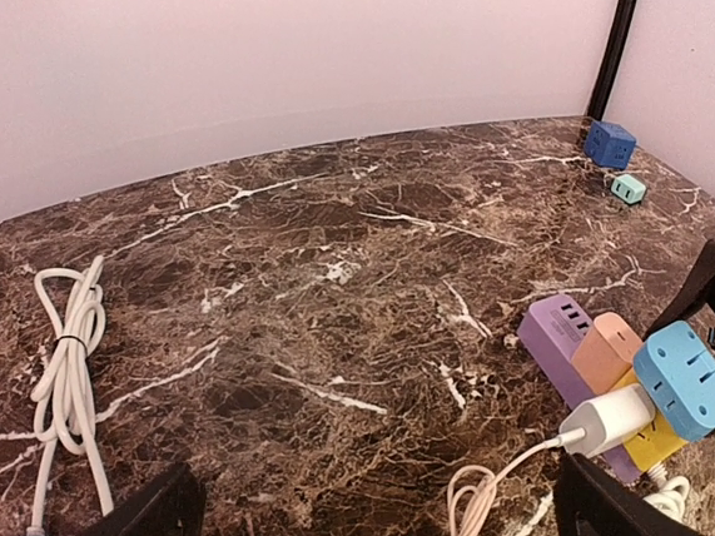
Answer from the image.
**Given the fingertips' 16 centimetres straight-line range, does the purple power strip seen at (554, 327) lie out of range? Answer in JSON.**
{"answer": true}

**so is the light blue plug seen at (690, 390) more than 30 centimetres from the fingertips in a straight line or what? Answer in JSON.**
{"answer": false}

